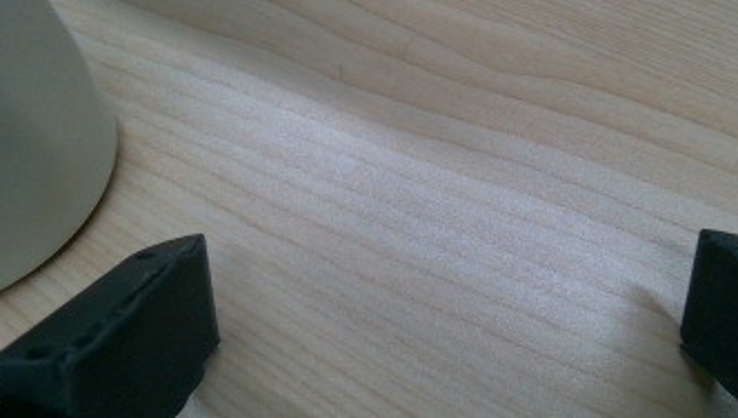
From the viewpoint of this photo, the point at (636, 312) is 9.5 centimeters away.
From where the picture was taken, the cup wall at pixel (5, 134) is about 8.7 centimeters away.
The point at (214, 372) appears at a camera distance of 9.6 centimeters.
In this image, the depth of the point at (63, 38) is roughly 10.1 centimeters.
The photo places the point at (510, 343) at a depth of 9.4 centimeters.
